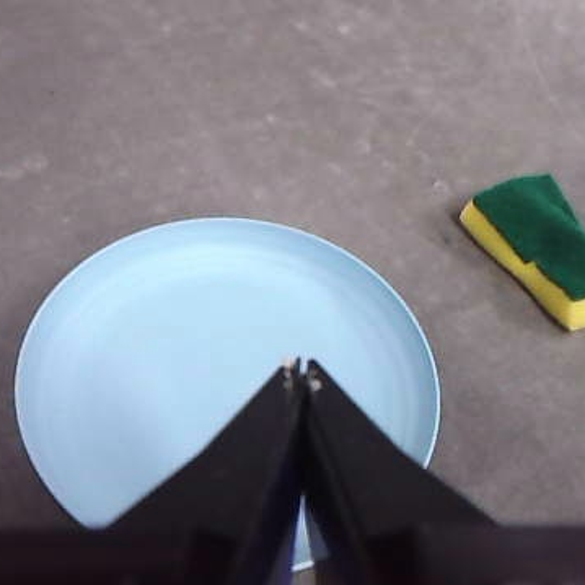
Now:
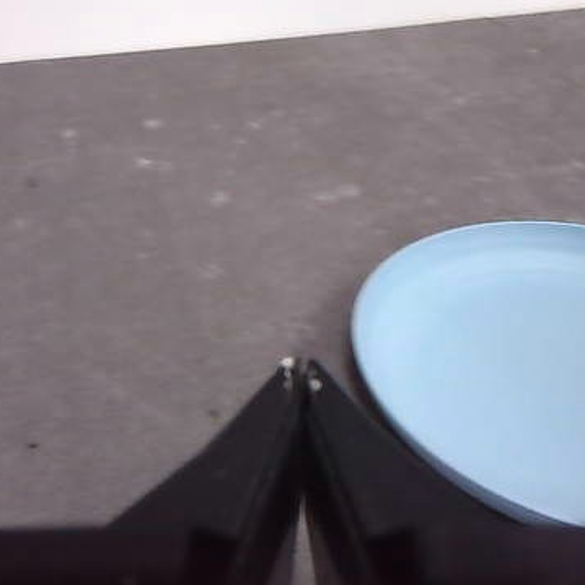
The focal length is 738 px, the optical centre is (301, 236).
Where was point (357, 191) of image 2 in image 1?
[45, 163]
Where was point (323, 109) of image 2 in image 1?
[14, 40]
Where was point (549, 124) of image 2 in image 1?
[252, 64]
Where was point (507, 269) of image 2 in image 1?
[184, 267]
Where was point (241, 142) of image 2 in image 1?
out of view
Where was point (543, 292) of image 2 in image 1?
[215, 290]
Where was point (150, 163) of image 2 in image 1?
out of view
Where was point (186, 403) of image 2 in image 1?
out of view
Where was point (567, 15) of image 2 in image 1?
out of view
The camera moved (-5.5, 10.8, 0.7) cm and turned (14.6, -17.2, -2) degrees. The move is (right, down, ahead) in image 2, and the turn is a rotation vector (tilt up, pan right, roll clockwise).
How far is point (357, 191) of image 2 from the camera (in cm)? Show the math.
Match in image 1: (45, 163)
Lens distortion: small
Without the rotation = (45, 163) rotated by (-14.6, 17.2, 2) degrees = (276, 348)
Disparity in y = 348 - 191 = 157 px
Pixels from centre = 348 - 236 = 112 px
Depth = (focal length · move down - pixels from centre · move ahead) / disparity = (738 · 10.8 - 112 · 0.7) / 157 = (7970.4 - 78.4) / 157 = 7892 / 157 = 50.3 cm
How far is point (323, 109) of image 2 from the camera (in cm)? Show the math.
Match in image 1: (14, 40)
Lens distortion: small
Without the rotation = (14, 40) rotated by (-14.6, 17.2, 2) degrees = (258, 235)
Disparity in y = 235 - 109 = 126 px
Pixels from centre = 235 - 236 = -1 px
Depth = (focal length · move down - pixels from centre · move ahead) / disparity = (738 · 10.8 - (-1) · 0.7) / 126 = (7970.4 - (-0.7)) / 126 = 7971.1 / 126 = 63.3 cm
